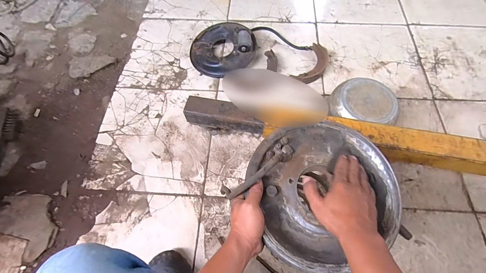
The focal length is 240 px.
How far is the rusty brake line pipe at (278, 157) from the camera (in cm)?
42.0
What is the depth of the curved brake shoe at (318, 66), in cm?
94.7
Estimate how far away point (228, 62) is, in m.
0.927
